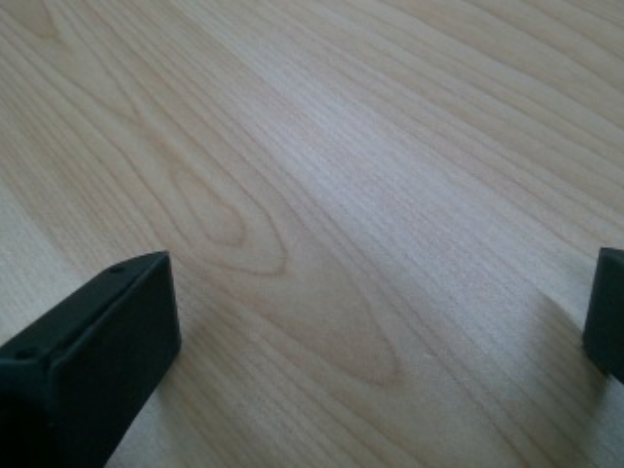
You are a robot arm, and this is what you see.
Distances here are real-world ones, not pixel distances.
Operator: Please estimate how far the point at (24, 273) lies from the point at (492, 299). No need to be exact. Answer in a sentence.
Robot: A string stretched from the point at (24, 273) to the point at (492, 299) would measure 112 mm.
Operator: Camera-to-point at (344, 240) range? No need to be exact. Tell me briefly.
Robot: The point at (344, 240) is at a depth of 107 mm.
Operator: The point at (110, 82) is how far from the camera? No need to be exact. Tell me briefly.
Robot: The point at (110, 82) sits 134 mm from the camera.
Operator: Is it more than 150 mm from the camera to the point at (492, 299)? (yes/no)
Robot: no
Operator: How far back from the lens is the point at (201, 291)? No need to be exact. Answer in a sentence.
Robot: Measured from the camera, the point at (201, 291) is 103 mm away.
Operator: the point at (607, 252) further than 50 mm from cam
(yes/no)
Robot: yes
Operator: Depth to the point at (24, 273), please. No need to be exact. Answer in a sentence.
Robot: In this image, the depth of the point at (24, 273) is roughly 106 mm.
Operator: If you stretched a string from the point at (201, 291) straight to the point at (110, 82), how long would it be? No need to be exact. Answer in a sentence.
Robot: The straight-line distance between the point at (201, 291) and the point at (110, 82) is 77 mm.
